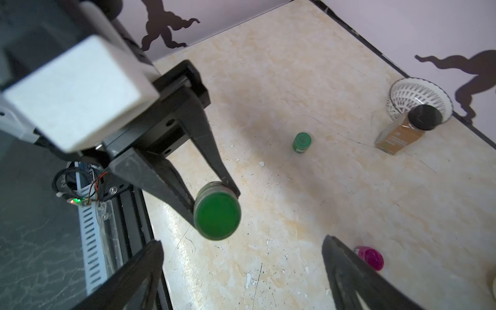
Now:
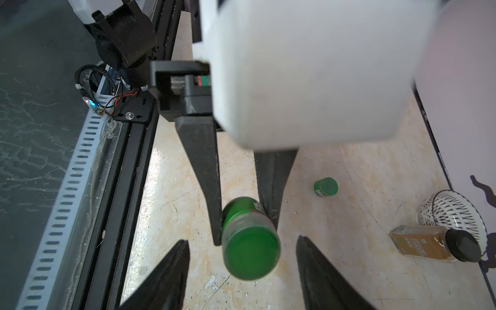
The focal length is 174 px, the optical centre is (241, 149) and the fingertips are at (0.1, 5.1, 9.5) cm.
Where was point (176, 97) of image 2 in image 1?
[107, 154]
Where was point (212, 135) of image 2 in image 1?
[140, 159]
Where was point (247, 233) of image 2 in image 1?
[204, 204]
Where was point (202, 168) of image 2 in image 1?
[149, 185]
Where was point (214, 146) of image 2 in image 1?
[147, 165]
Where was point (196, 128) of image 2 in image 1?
[125, 162]
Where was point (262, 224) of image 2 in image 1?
[212, 191]
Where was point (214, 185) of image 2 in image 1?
[166, 190]
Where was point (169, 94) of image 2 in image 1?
[101, 154]
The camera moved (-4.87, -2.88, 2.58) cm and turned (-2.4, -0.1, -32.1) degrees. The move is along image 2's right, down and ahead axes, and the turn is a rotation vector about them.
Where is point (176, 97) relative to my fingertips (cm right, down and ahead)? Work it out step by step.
Same point in image 1: (107, 154)
Lens distortion: small
Without the rotation = (107, 154) rotated by (2.4, 0.1, 32.1) degrees = (126, 75)
Disparity in x = 126 − 176 = -50 px
Pixels from centre = 126 − 241 = -115 px
Depth = (focal length × move right − pixels from centre × move ahead) ÷ disparity = (174 × (-4.87) − (-115) × 2.58) ÷ (-50) = (-847.38 − (-296.7)) ÷ (-50) = -550.68 ÷ (-50) = 11.0 cm
Right of the camera ≈ -4.1 cm
Down from the camera ≈ -3.1 cm
Offset = (right, down, depth) − fingertips = (-4.1, -3.1, 11.0) − (0.1, 5.1, 9.5) = (-4.2, -8.2, 1.5) cm
Between the fingers? no
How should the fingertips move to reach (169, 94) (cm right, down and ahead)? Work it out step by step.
Same point in image 1: (101, 154)
Lens distortion: small
Without the rotation = (101, 154) rotated by (2.4, 0.1, 32.1) degrees = (121, 71)
Disparity in x = 121 − 169 = -48 px
Pixels from centre = 121 − 241 = -120 px
Depth = (focal length × move right − pixels from centre × move ahead) ÷ disparity = (174 × (-4.87) − (-120) × 2.58) ÷ (-48) = (-847.38 − (-309.6)) ÷ (-48) = -537.78 ÷ (-48) = 11.2 cm
Right of the camera ≈ -4.7 cm
Down from the camera ≈ -3.3 cm
Offset = (right, down, depth) − fingertips = (-4.7, -3.3, 11.2) − (0.1, 5.1, 9.5) = (-4.8, -8.4, 1.7) cm
Between the fingers? no
